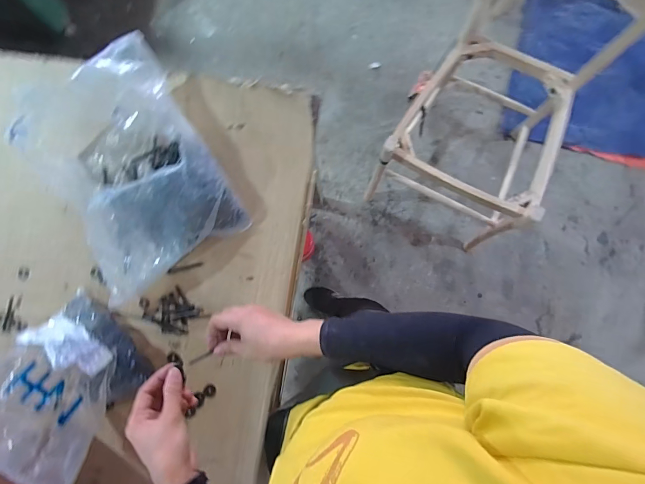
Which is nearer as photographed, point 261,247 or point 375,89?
point 261,247

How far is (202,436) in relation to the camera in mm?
592

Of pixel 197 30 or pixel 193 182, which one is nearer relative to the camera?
pixel 193 182

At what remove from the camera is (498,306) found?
136.7 cm

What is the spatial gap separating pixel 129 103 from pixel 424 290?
1126mm

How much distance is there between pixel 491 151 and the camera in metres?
1.469

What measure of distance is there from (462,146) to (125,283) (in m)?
1.343

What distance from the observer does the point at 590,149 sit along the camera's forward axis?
4.672 feet

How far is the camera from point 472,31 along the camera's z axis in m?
1.055

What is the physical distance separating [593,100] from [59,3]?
7.095 ft

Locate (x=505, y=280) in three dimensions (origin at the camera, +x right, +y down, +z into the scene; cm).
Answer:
(68.6, 14.6, 138.7)

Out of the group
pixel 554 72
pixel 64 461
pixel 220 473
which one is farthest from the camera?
pixel 554 72

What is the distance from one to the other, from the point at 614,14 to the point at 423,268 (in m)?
1.189

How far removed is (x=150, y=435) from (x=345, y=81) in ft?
4.855

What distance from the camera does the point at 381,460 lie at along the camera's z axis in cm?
20.9

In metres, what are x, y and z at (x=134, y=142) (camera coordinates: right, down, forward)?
(-0.344, -0.181, 0.649)

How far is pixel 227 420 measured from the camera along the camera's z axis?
1.961 feet

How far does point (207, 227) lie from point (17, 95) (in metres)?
0.322

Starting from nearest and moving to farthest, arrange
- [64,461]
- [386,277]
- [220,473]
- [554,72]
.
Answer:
[64,461] → [220,473] → [554,72] → [386,277]

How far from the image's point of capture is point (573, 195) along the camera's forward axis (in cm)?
143.5

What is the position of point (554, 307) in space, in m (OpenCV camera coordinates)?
(0.848, 0.241, 1.358)

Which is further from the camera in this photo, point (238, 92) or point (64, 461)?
point (238, 92)

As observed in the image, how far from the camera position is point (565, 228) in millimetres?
1419
